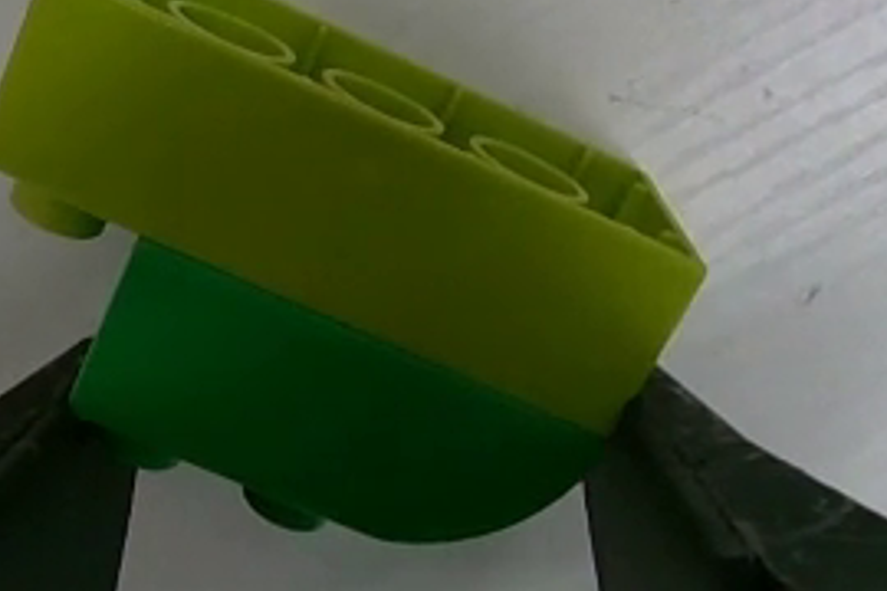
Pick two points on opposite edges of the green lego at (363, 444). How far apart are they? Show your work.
Actual span ≈ 4.3 cm
Edge pixels: (100, 332), (526, 514)
Span in the image = sqrt((526 - 100)^2 + (514 - 332)^2) = 463 px
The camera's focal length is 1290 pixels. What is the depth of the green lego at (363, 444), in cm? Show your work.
Depth = focal length * actual span / span in the image = 1290 * 4.3 / 463 = 12.0 cm
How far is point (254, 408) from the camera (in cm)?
11.9
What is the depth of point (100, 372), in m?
0.118
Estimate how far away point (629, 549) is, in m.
0.120
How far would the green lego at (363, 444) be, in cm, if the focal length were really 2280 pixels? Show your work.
Depth = focal length * actual span / span in the image = 2280 * 4.3 / 463 = 21.2 cm
